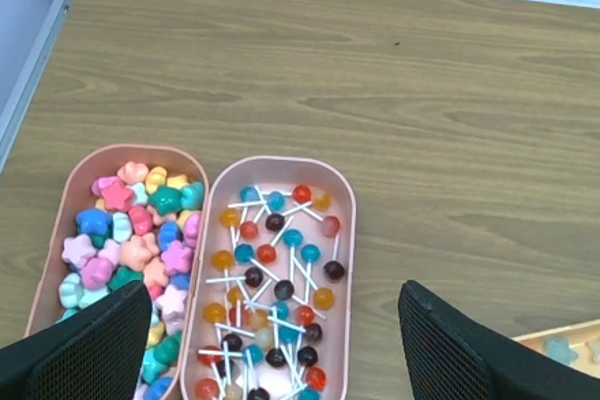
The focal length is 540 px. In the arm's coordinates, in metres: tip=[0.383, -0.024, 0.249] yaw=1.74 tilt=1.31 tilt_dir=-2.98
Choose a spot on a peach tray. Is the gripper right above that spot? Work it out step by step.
Peach tray: pixel (270, 172)
Going straight down, the gripper lands at: (283, 397)
Error right in the picture ≈ -0.011 m
Error up in the picture ≈ 0.158 m
Picture right, in the arm's axes = (cos(yaw), sin(yaw)) = (cos(1.74), sin(1.74)) = (-0.168, 0.986)
Picture up, in the arm's axes = (-sin(yaw), cos(yaw)) = (-0.986, -0.168)
Move = error right × picture right + error up × picture up = -0.011 × (-0.168, 0.986) + 0.158 × (-0.986, -0.168) = (-0.154, -0.037) m
New position = tip + move = (0.383, -0.024) + (-0.154, -0.037) = (0.229, -0.061) m
Length of the move = √((-0.154)² + (-0.037)²) = 0.158 m
Lined up (within 0.02 m)? 0.158 ≥ 0.02, so no
